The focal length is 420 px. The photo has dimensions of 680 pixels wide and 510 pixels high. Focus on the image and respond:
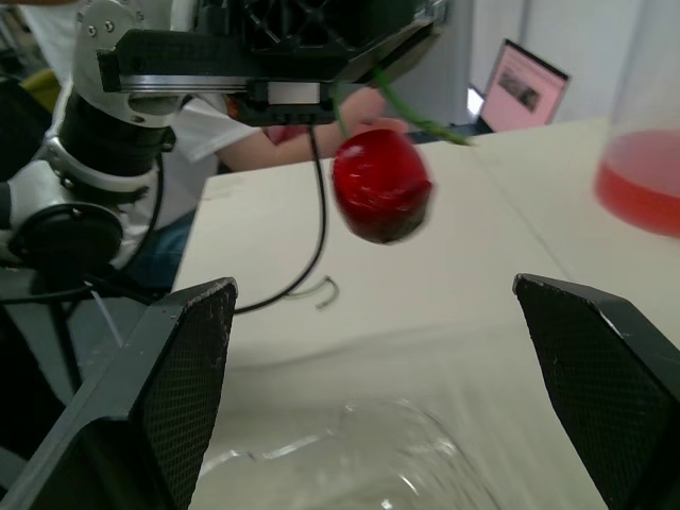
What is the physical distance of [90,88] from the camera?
0.225m

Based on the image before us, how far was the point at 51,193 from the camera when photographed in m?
0.257

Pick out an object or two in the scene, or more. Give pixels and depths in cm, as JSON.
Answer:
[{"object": "cherry", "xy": [383, 186], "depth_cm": 9.5}]

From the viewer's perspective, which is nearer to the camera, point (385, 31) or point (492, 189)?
point (385, 31)

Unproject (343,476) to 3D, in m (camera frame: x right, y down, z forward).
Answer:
(0.001, 0.147, 0.274)

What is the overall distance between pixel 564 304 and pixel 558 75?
2.998 ft

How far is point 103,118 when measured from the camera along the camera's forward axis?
23.8 centimetres

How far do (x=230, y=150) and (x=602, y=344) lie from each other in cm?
82.8

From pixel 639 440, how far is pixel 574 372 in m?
0.017

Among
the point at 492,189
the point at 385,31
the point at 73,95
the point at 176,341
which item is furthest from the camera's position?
the point at 492,189

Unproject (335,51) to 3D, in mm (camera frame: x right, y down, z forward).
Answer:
(-2, -54, 109)

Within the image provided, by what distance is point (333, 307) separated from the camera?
0.394m

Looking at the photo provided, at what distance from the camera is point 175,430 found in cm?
6.5

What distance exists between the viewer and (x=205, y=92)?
12.2 centimetres

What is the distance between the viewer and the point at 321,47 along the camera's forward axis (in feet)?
0.359

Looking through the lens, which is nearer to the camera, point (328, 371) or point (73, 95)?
point (73, 95)

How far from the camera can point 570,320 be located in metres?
0.080

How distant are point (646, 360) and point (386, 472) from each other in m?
0.245
